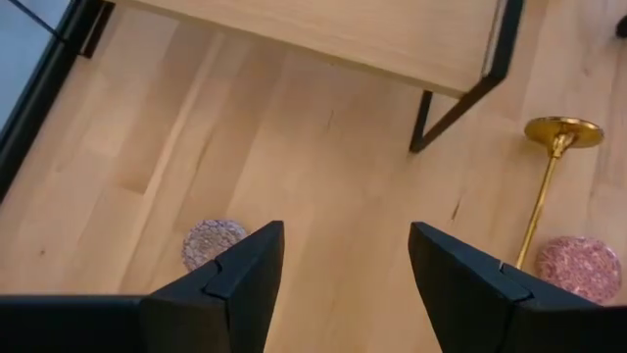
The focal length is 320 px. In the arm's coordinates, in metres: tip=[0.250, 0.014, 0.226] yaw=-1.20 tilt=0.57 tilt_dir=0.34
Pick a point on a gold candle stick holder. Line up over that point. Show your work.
Gold candle stick holder: pixel (562, 132)
Spot straight below the gripper: (323, 245)
Gap right in the image ≈ 0.235 m
Gap up in the image ≈ 0.106 m
Image right, in the arm's axes = (cos(yaw), sin(yaw)) = (cos(-1.20), sin(-1.20)) = (0.362, -0.932)
Image up, in the arm's axes = (-sin(yaw), cos(yaw)) = (0.932, 0.362)
Move = gap right × image right + gap up × image up = 0.235 × (0.362, -0.932) + 0.106 × (0.932, 0.362) = (0.184, -0.181) m
New position = tip + move = (0.250, 0.014) + (0.184, -0.181) = (0.434, -0.167) m
Distance to move = √(0.184² + (-0.181)²) = 0.258 m
Already lined up (within 0.02 m)? 0.258 ≥ 0.02, so no
